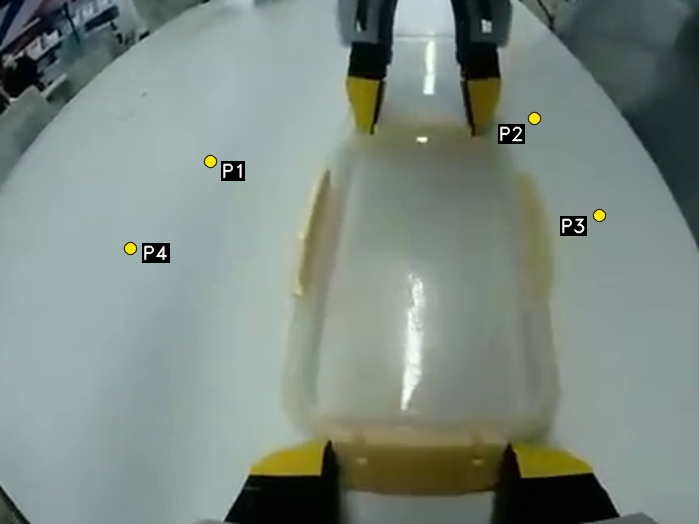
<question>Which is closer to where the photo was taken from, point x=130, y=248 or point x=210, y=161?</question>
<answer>point x=130, y=248</answer>
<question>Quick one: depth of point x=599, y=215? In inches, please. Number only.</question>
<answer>6.6</answer>
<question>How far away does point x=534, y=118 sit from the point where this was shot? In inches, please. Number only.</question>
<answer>8.9</answer>
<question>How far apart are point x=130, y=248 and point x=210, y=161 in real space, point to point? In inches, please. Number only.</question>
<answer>3.6</answer>
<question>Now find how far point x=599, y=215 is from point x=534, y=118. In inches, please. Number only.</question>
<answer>4.1</answer>
